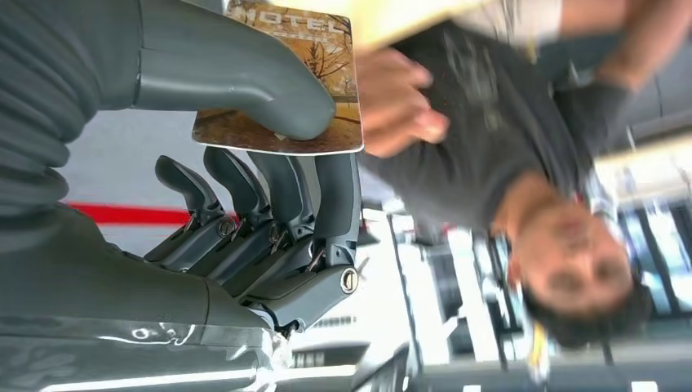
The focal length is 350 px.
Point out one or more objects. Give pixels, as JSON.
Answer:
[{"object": "card", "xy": [341, 78]}]

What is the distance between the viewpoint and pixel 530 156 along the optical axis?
0.559 metres

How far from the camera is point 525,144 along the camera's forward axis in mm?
559
